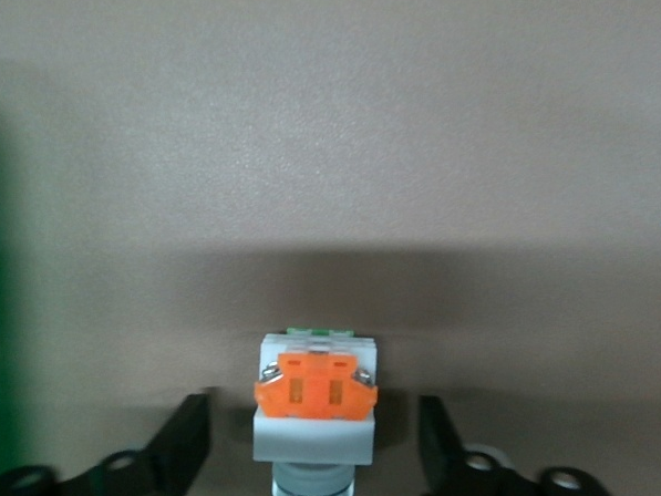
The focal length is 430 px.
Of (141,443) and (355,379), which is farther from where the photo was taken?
(141,443)

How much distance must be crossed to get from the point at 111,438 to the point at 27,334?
1.91 inches

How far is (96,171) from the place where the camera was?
149mm

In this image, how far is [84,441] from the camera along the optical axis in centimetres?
16.0

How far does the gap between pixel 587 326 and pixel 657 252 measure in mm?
36

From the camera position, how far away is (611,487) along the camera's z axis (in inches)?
6.32

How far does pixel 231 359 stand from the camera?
0.157 meters

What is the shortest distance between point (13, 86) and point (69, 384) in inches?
4.16

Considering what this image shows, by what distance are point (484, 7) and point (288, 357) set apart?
5.23 inches

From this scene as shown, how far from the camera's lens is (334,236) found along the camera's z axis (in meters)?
0.151

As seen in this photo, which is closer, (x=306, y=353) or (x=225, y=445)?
(x=306, y=353)

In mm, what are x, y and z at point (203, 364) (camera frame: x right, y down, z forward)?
(-46, 43, 157)

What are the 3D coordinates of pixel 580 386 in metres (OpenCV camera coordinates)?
(0.093, 0.052, 0.156)

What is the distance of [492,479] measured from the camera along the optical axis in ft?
0.333

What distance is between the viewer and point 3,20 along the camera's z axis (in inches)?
5.68

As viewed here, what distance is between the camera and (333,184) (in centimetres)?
14.9

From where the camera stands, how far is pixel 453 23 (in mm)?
143

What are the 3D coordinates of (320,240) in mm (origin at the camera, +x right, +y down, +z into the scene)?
(-3, -3, 151)

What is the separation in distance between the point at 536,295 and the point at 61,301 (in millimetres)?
170

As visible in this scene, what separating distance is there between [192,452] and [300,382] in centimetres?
4.2
